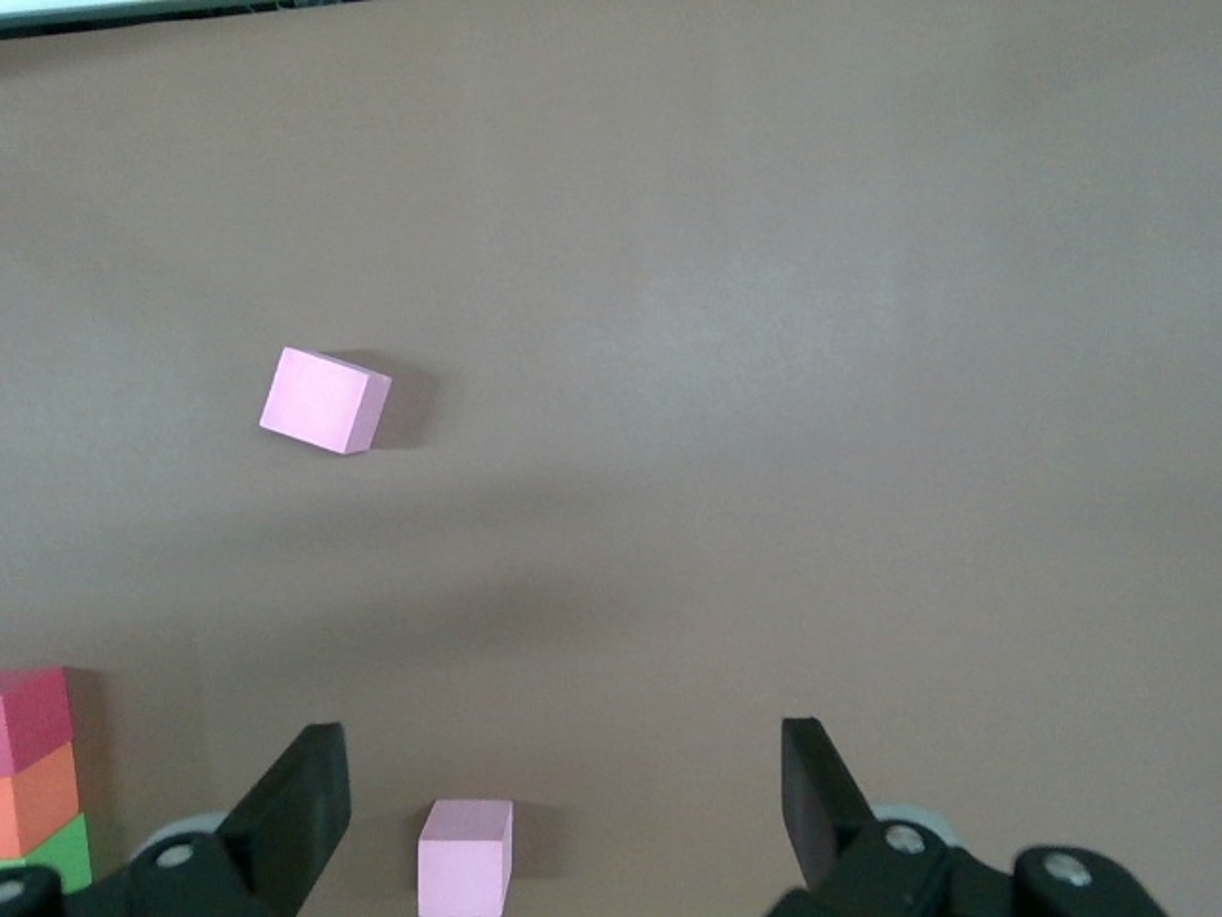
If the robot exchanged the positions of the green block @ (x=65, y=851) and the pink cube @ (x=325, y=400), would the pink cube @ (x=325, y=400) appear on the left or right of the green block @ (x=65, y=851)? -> left
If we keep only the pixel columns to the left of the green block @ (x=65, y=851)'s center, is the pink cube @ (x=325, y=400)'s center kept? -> no
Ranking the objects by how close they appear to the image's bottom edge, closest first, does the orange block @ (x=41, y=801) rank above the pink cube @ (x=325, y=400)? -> yes
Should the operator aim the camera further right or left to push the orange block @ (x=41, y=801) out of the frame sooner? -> right
